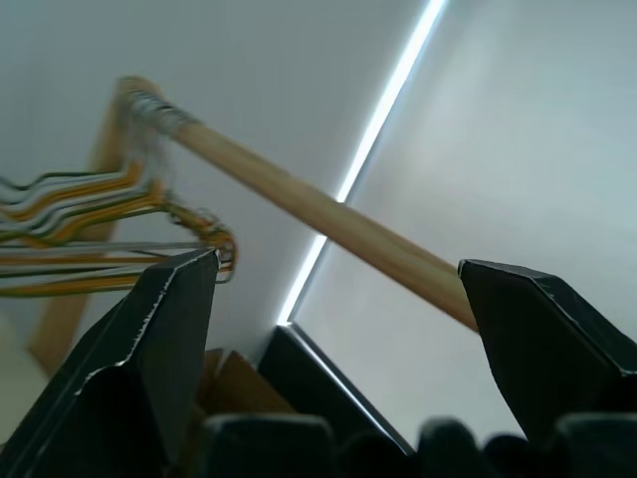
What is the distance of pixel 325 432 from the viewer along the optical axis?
5.2cm

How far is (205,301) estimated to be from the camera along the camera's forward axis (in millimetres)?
94

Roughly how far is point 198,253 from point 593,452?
0.084 m

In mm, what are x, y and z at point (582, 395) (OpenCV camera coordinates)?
(44, 26, 64)

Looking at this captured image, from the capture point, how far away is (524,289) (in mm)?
77

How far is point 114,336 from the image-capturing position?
6.2 centimetres

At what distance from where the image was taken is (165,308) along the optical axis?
0.068 m

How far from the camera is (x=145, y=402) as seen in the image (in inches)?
2.40

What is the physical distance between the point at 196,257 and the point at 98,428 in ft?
0.139

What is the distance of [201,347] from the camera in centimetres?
8.9

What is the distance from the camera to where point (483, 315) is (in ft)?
0.307

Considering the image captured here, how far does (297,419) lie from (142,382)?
25 millimetres

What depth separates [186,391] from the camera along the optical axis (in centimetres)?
7.7

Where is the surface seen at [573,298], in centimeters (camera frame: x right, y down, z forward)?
(4.8, 1.1, 7.2)

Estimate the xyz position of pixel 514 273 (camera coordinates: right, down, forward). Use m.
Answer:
(0.042, 0.007, 0.082)
